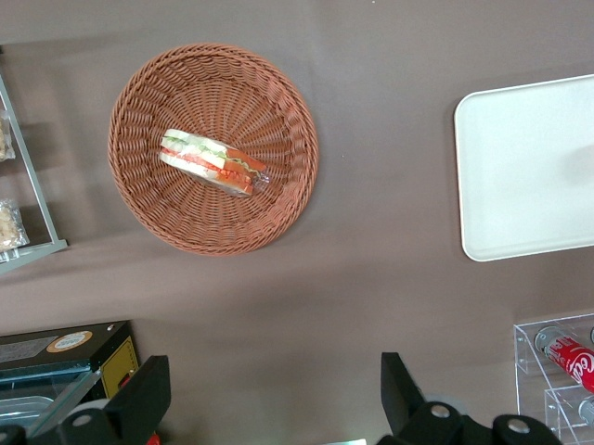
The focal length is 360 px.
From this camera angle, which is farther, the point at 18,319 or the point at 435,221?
the point at 18,319

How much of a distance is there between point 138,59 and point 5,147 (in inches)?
9.16

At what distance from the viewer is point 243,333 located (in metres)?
0.625

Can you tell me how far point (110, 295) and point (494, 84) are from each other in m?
0.698

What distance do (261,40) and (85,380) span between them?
1.764ft

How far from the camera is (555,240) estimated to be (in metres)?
0.584

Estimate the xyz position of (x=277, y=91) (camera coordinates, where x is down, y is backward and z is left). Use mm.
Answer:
(-193, -509, 31)

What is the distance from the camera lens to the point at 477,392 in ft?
2.139

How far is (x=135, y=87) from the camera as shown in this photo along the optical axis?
49.2 centimetres

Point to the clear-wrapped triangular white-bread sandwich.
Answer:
(211, 163)

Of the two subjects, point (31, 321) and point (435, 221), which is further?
point (31, 321)

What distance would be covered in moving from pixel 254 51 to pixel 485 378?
676mm

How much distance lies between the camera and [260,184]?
56.1 centimetres

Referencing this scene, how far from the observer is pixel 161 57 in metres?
0.484

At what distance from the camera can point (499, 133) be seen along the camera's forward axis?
1.789 feet

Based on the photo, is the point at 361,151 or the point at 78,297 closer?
the point at 361,151

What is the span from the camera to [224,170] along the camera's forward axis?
0.510m

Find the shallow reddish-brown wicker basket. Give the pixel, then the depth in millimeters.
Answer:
(277, 209), 554 millimeters

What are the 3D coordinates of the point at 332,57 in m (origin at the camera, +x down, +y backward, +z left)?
(-0.248, -0.524, -0.048)
